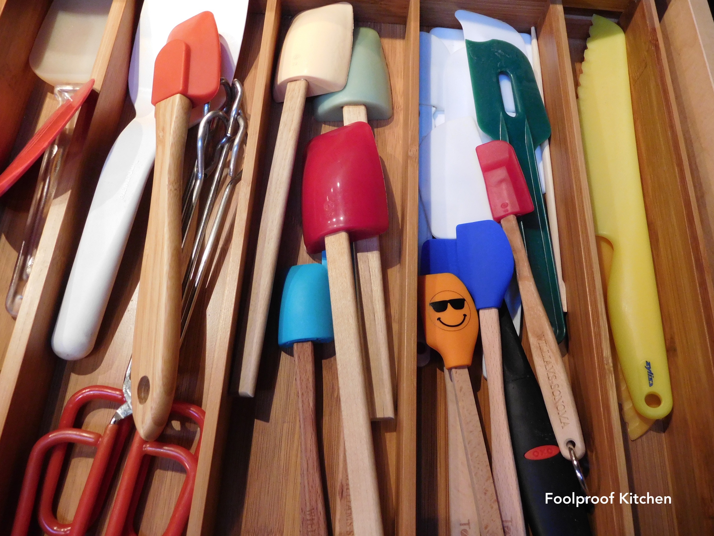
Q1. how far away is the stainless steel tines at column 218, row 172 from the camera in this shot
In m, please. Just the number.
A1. 0.357

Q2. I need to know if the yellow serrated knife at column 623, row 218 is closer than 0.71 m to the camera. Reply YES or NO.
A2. YES

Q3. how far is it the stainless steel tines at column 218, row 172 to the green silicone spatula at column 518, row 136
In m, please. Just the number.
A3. 0.233

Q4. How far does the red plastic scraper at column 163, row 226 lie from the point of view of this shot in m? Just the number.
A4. 0.299

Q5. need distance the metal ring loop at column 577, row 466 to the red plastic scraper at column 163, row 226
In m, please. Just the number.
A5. 0.287

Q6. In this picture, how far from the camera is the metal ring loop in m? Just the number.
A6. 0.301

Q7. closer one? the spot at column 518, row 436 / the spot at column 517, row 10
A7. spot at column 518, row 436

